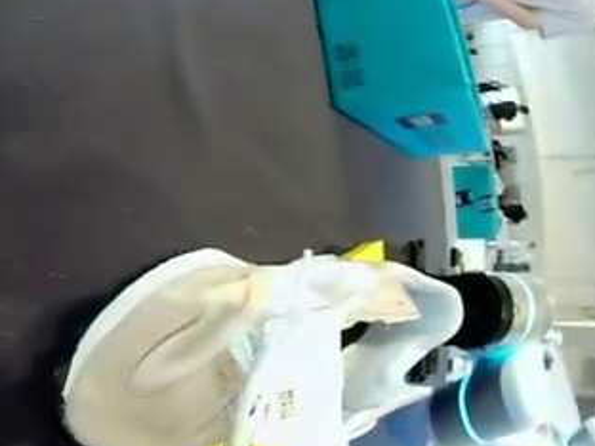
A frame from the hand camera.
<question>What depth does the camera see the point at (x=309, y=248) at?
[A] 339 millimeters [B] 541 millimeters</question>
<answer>A</answer>
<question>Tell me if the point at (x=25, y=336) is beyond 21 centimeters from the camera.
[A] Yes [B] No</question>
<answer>B</answer>
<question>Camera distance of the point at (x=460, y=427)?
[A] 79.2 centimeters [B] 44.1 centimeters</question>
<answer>B</answer>
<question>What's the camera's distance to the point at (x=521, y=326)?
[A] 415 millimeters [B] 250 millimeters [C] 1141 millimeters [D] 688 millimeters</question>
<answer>A</answer>
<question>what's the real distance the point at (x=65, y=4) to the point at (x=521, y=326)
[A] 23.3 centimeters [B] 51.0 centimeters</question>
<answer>B</answer>
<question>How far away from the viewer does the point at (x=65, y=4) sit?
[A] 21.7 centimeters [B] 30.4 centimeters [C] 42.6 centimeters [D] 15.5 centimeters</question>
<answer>D</answer>
